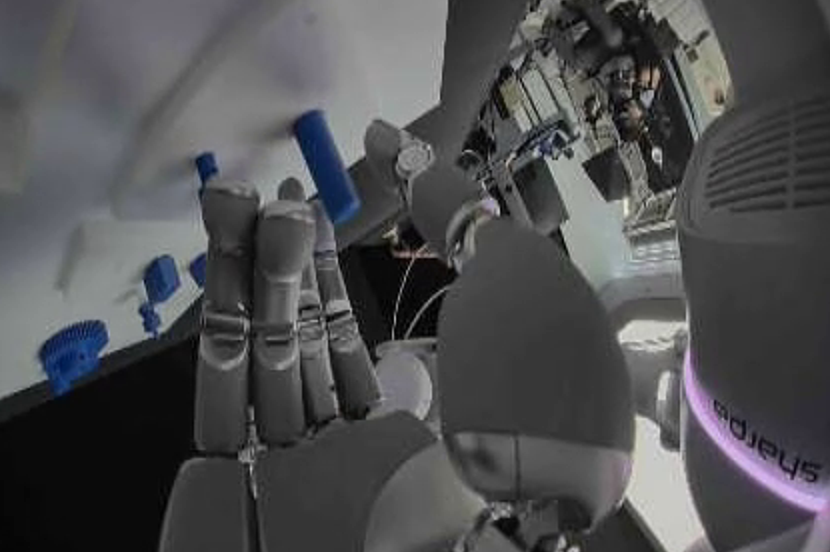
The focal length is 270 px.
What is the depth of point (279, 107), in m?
0.102
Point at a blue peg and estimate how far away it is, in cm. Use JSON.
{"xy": [327, 167], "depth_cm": 11.0}
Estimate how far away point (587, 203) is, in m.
2.916
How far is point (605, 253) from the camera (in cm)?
293.3
